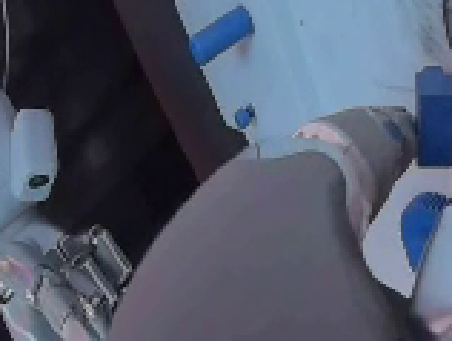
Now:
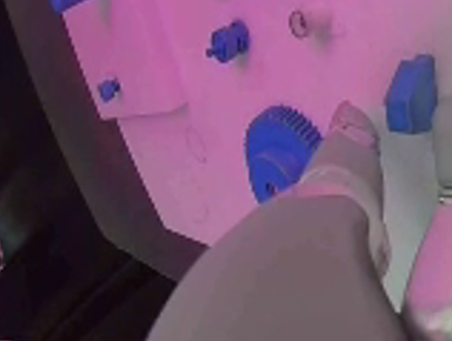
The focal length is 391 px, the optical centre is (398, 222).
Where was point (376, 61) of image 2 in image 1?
out of view
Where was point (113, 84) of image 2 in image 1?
[247, 111]
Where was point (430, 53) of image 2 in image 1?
out of view
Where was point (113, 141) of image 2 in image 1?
[231, 135]
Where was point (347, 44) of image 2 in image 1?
out of view
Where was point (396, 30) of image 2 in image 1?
out of view
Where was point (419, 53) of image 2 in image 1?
out of view
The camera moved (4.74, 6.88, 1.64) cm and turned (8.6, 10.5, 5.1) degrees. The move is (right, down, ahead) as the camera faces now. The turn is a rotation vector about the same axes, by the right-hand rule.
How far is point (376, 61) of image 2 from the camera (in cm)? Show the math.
Match in image 1: out of view, so can't triangulate
Depth by eye ≈ 15.5 cm
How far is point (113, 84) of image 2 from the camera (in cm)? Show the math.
Match in image 1: (247, 111)
Lens distortion: too large to triangulate
Depth by eye ≈ 23.4 cm
